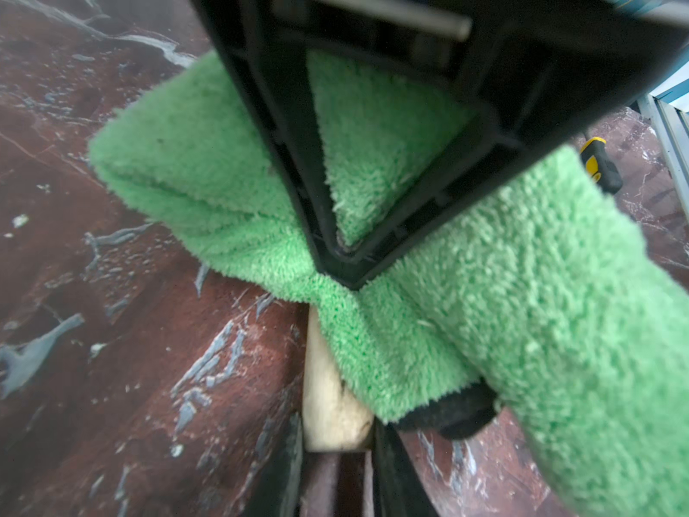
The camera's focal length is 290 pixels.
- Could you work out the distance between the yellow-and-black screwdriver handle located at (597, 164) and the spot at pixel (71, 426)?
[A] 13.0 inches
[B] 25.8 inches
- A
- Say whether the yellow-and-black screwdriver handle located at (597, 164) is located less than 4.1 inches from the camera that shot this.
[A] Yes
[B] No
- B
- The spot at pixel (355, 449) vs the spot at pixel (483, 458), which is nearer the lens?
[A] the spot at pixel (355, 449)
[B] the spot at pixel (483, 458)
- A
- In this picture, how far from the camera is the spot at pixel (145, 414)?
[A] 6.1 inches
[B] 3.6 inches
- B
